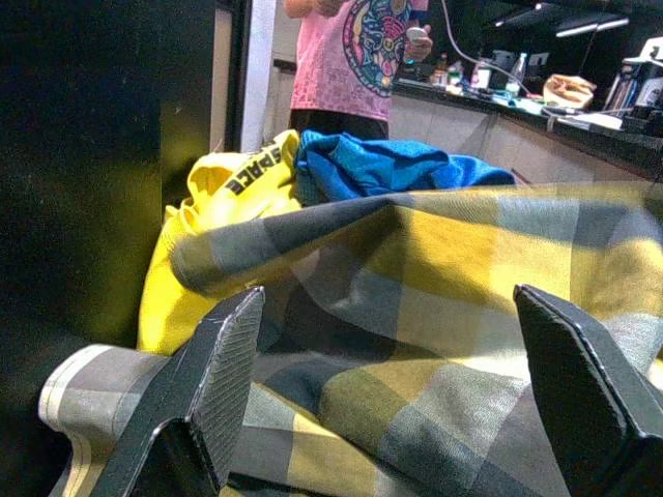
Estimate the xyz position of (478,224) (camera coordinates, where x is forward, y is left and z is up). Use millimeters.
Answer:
(171, -59, 10)

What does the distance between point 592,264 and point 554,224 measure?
20mm

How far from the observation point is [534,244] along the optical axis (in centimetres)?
16.6

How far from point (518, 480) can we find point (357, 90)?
1.228 metres

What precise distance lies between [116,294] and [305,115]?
111.1 cm

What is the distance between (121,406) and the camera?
19.7 cm

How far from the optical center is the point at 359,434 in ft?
0.544

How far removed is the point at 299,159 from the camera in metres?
0.415

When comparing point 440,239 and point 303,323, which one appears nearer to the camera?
point 440,239

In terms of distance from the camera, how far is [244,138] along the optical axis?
1097 mm

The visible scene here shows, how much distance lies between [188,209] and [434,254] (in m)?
0.181

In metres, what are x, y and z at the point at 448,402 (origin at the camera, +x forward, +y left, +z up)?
(0.159, -0.044, -0.058)

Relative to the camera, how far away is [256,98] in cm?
111.7

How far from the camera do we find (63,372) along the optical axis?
0.706 feet

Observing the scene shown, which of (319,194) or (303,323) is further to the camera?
(319,194)

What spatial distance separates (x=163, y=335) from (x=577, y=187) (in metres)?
0.247

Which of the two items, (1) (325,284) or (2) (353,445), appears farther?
(1) (325,284)

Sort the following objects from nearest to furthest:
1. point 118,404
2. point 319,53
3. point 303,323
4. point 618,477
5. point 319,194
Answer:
point 618,477 → point 118,404 → point 303,323 → point 319,194 → point 319,53

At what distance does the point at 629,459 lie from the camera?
2.55 inches

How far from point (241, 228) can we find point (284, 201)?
0.551 feet

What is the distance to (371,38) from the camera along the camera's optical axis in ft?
3.964

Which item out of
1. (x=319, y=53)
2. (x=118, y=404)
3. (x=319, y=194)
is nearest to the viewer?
(x=118, y=404)

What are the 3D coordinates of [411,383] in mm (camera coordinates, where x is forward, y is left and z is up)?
(172, -32, -55)
